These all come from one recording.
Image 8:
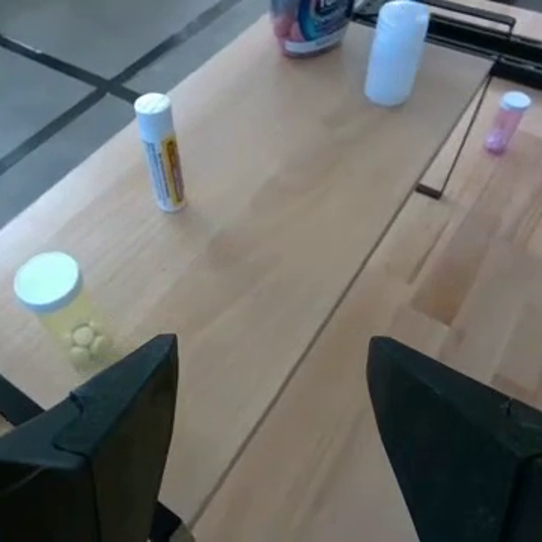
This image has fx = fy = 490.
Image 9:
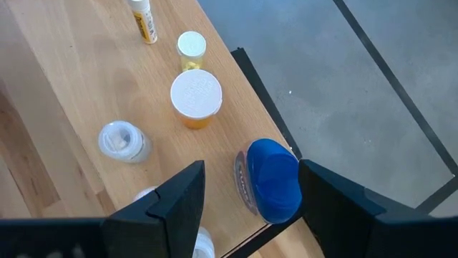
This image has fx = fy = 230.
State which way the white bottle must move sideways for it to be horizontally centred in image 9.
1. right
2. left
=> 1
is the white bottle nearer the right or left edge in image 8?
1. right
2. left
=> 1
